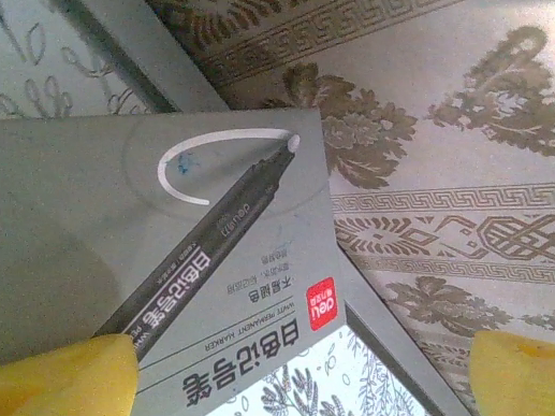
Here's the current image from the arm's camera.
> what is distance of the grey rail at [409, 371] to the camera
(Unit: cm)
26.7
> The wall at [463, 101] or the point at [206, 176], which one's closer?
point at [206, 176]
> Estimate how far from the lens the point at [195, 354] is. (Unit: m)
0.113
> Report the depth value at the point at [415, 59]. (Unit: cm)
13.1
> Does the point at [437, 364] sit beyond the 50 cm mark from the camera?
No
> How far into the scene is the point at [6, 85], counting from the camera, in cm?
11.3
